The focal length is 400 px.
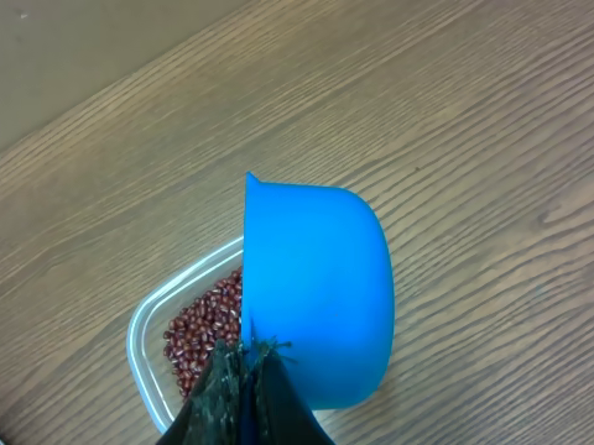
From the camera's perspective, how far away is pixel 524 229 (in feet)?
1.132

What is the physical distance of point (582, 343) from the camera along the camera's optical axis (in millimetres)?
313

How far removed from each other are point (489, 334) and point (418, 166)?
15.0 cm

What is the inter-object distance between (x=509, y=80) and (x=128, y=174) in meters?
0.381

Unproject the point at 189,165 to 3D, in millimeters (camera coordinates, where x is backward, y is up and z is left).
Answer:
(-396, 58, 108)

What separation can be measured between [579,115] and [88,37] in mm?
469

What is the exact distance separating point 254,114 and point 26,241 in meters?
0.268

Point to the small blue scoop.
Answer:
(314, 291)

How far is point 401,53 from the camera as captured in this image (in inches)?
16.37

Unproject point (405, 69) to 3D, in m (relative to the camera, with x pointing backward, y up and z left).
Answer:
(-0.409, 0.152, -0.106)

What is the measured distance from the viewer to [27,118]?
417 mm

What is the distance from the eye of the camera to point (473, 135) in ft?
1.240

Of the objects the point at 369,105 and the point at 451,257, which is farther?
the point at 369,105

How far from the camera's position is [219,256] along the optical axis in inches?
11.33

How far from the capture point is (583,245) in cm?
33.7

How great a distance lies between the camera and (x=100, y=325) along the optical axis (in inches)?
13.66

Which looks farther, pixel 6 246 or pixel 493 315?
pixel 6 246

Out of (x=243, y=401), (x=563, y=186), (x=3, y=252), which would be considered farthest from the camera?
(x=3, y=252)
